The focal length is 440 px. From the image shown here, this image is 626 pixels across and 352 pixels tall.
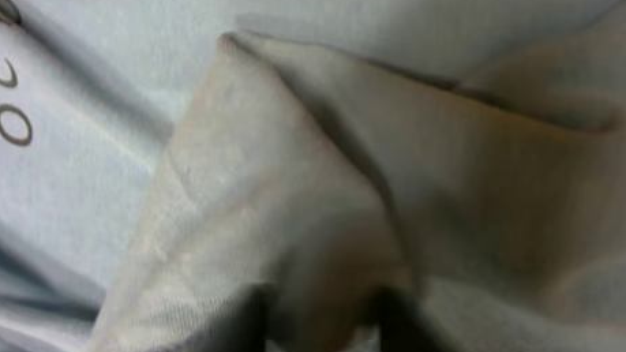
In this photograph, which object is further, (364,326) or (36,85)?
(36,85)

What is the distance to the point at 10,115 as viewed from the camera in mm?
132

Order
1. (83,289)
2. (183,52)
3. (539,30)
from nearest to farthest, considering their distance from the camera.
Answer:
(539,30) < (183,52) < (83,289)

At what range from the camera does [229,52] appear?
109 millimetres

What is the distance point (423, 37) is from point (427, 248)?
50mm

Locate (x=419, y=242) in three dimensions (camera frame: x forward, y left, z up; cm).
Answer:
(10.7, -2.6, -1.6)

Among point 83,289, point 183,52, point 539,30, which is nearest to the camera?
point 539,30

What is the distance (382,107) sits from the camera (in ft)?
0.338

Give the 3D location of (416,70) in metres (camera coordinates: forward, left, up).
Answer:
(0.102, -0.024, 0.025)

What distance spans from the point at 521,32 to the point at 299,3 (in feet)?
0.170

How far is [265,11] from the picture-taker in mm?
108

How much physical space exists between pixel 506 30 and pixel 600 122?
0.090 ft

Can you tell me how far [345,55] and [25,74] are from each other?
92 mm

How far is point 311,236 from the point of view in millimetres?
105

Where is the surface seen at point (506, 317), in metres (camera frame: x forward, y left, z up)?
(0.101, -0.044, -0.032)

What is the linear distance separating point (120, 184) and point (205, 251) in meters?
0.040

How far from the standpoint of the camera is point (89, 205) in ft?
0.445

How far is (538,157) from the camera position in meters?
0.094

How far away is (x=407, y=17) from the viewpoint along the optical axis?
3.93 inches

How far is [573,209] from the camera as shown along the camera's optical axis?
9.3 cm

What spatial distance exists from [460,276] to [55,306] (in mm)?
128

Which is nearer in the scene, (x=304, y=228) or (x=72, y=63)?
(x=304, y=228)

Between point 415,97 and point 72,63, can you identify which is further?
point 72,63
